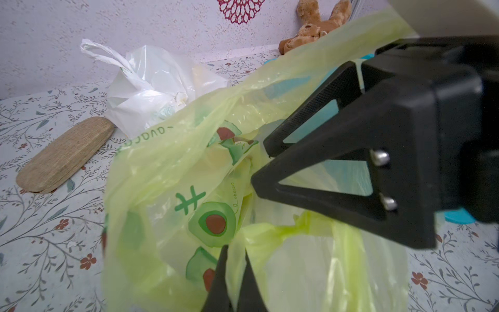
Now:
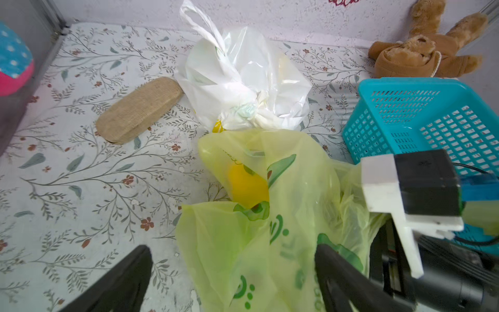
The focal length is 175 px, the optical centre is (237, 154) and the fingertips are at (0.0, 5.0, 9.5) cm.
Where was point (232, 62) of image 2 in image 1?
[141, 77]
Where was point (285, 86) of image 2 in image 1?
[205, 87]
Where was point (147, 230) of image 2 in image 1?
[88, 268]
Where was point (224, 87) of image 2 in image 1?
[137, 97]
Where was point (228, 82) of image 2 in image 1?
[140, 92]
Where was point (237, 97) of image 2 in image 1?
[153, 103]
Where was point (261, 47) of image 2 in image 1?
[167, 60]
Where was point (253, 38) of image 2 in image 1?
[157, 54]
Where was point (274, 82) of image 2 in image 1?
[189, 85]
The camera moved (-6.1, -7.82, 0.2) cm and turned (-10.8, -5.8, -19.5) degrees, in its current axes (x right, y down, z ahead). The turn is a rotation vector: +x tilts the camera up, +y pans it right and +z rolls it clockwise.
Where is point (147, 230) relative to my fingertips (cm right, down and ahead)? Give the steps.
Match in image 1: (88, 268)
Lens distortion: small
With the camera's turn undone = (88, 268) rotated by (10.8, 5.8, 19.5) degrees = (105, 176)
Shift in y = 176 − 230 = -54 px
Pixels from centre = 176 − 154 = 22 px
Depth = (focal length × move down − pixels from centre × move ahead) / shift = (175 × (-7.82) − 22 × 0.2) / (-54) = (-1368.5 − 4.4) / (-54) = -1372.9 / (-54) = 25.4 cm
Right of the camera ≈ -13.1 cm
Down from the camera ≈ 10.4 cm
From the fingertips = (right, down, depth) − fingertips = (-13.1, 10.4, 25.4) − (0.0, 5.0, 9.5) = (-13.1, 5.4, 15.9) cm
Would the fingertips close on that exact spot? no
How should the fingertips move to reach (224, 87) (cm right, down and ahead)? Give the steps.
Match in image 1: (137, 97)
Lens distortion: small
With the camera's turn undone = (137, 97) rotated by (10.8, 5.8, 19.5) degrees = (182, 32)
Shift in y = 32 − 87 = -55 px
Pixels from centre = 32 − 154 = -122 px
Depth = (focal length × move down − pixels from centre × move ahead) / shift = (175 × (-7.82) − (-122) × 0.2) / (-55) = (-1368.5 − (-24.4)) / (-55) = -1344.1 / (-55) = 24.4 cm
Right of the camera ≈ -1.8 cm
Down from the camera ≈ -8.8 cm
From the fingertips = (right, down, depth) − fingertips = (-1.8, -8.8, 24.4) − (0.0, 5.0, 9.5) = (-1.8, -13.8, 14.9) cm
Would the fingertips close on that exact spot? no
